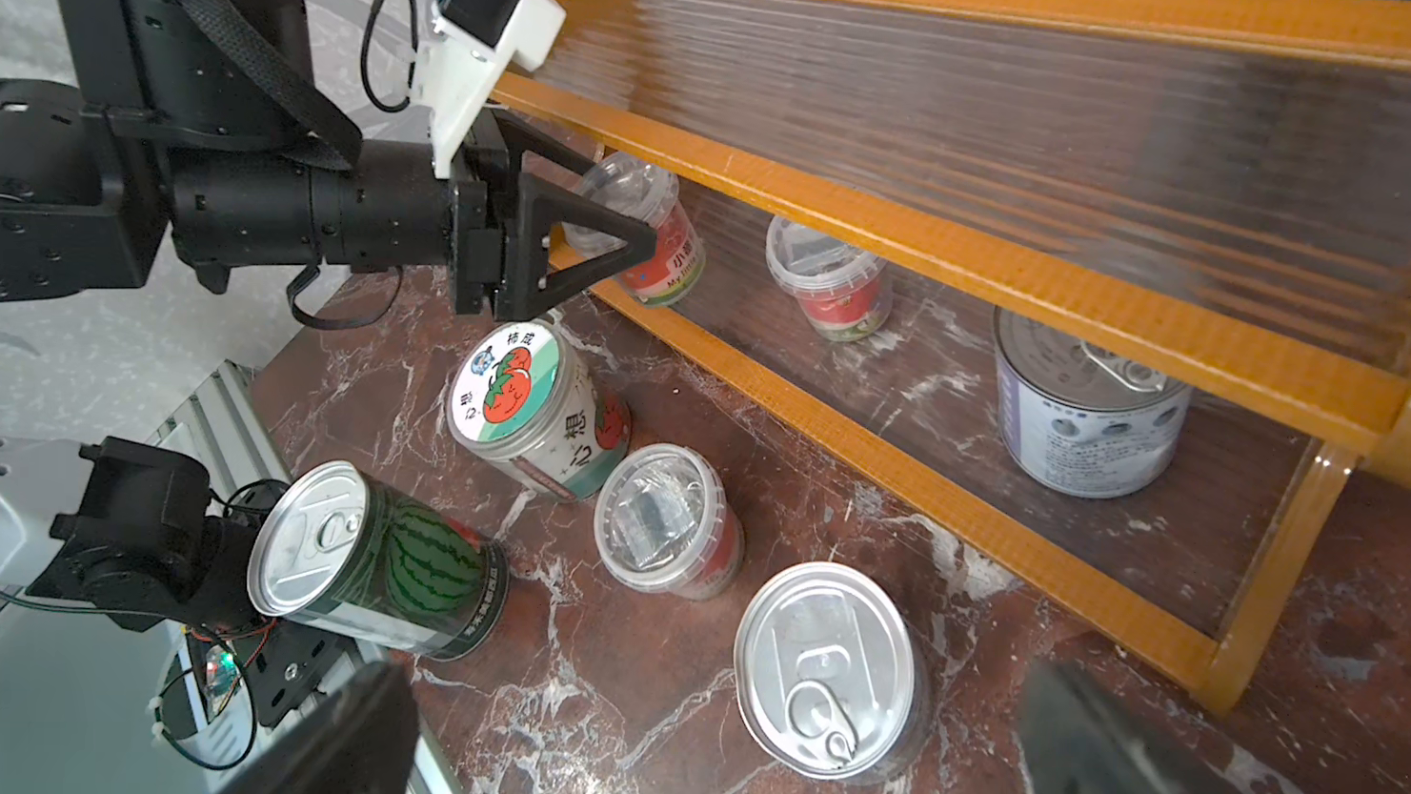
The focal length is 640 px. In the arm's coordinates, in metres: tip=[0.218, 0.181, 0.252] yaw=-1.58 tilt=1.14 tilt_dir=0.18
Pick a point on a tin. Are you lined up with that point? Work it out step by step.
Tin: at (834, 692)
Spot straight below the gripper: (935, 788)
Offset right in the picture ≈ -0.027 m
Offset up in the picture ≈ 0.027 m
Picture right, in the arm's axes = (cos(yaw), sin(yaw)) = (cos(-1.58), sin(-1.58)) = (-0.009, -1.000)
Picture up, in the arm's axes = (-sin(yaw), cos(yaw)) = (1.000, -0.009)
Move = offset right * picture right + offset up * picture up = -0.027 * (-0.009, -1.000) + 0.027 * (1.000, -0.009) = (0.027, 0.027) m
Goal = tip + move = (0.218, 0.181) + (0.027, 0.027) = (0.245, 0.208) m
Distance to move = sqrt(0.027^2 + 0.027^2) = 0.038 m
Lined up (within 0.02 m)? 0.038 >= 0.02, so no
